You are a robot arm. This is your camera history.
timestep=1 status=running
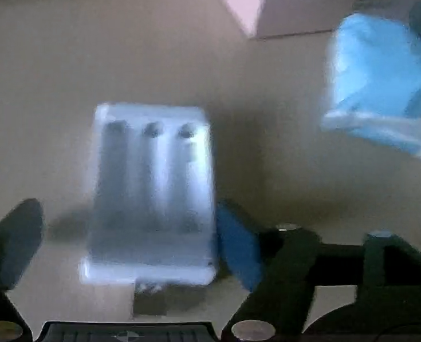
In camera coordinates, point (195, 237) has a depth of 6 in.
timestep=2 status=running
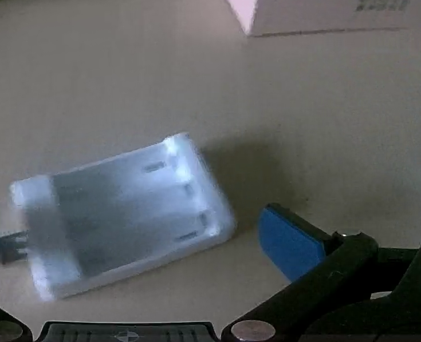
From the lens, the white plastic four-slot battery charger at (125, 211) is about 6 in away.
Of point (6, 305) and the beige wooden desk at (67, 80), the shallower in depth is point (6, 305).
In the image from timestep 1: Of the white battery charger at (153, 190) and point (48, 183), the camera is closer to the white battery charger at (153, 190).
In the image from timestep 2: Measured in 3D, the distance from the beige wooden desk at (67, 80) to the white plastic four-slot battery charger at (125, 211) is 3 in.
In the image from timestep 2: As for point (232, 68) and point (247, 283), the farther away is point (232, 68).
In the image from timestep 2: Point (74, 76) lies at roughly 8 in from the camera.
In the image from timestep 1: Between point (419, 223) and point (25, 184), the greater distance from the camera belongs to point (419, 223).
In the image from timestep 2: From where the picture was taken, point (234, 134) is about 8 in away.
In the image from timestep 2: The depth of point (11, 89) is 8 in.
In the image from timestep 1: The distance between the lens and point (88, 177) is 7 in.
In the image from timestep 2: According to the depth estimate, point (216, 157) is 8 in from the camera.
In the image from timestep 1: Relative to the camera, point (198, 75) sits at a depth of 9 in.
